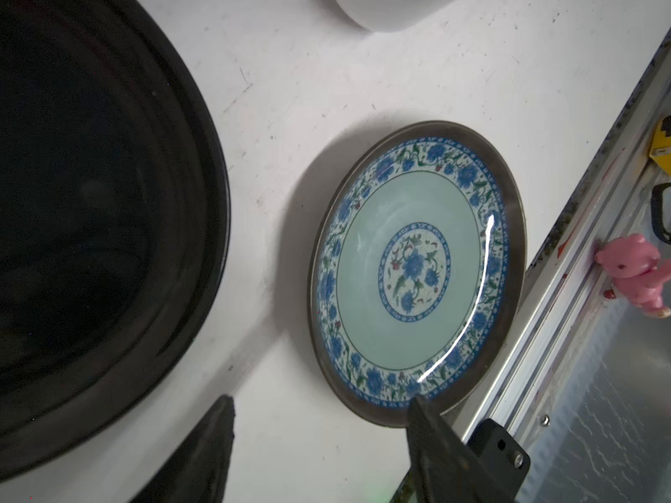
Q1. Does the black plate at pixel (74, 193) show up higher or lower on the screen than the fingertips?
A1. higher

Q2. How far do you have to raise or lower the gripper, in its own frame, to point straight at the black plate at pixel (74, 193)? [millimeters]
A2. up 61 mm

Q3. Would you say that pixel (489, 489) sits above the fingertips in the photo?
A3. no

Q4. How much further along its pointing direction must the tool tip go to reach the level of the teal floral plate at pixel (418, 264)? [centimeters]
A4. approximately 7.9 cm

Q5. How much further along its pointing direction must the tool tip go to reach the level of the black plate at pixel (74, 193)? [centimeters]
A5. approximately 2.8 cm

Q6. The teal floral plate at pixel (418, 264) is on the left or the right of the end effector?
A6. right

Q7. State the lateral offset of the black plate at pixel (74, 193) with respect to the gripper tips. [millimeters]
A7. left 78 mm

